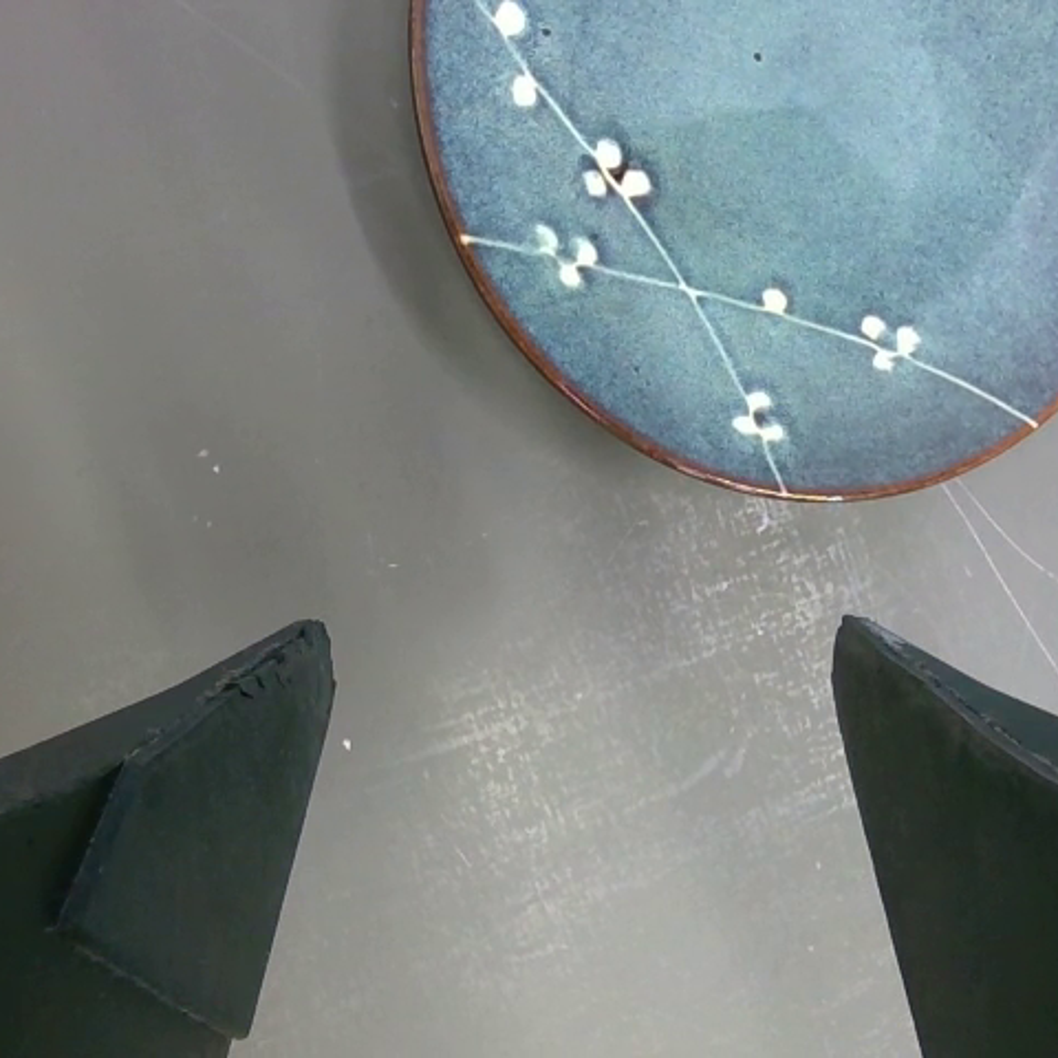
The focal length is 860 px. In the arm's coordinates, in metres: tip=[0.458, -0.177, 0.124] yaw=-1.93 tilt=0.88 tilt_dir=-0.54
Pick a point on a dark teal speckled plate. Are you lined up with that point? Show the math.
Dark teal speckled plate: pixel (818, 243)
Spot straight below the gripper: (511, 596)
Offset right in the image ≈ 0.083 m
Offset up in the image ≈ 0.097 m
Image right, in the arm's axes = (cos(yaw), sin(yaw)) = (cos(-1.93), sin(-1.93)) = (-0.352, -0.936)
Image up, in the arm's axes = (-sin(yaw), cos(yaw)) = (0.936, -0.352)
Move = offset right × image right + offset up × image up = 0.083 × (-0.352, -0.936) + 0.097 × (0.936, -0.352) = (0.062, -0.112) m
New position = tip + move = (0.458, -0.177) + (0.062, -0.112) = (0.520, -0.289) m
Distance to move = √(0.062² + (-0.112)²) = 0.128 m
Lined up (within 0.02 m)? 0.128 ≥ 0.02, so no
